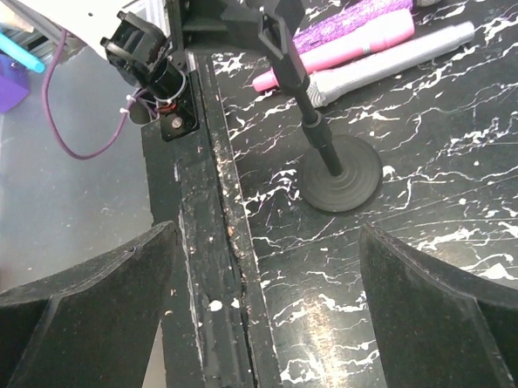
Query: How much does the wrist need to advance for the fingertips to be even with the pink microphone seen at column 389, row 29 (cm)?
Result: 36.6 centimetres
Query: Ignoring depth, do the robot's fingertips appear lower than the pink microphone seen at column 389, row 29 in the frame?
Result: yes
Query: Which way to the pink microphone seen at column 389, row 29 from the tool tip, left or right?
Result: right
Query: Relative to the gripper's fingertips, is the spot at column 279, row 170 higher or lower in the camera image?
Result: higher
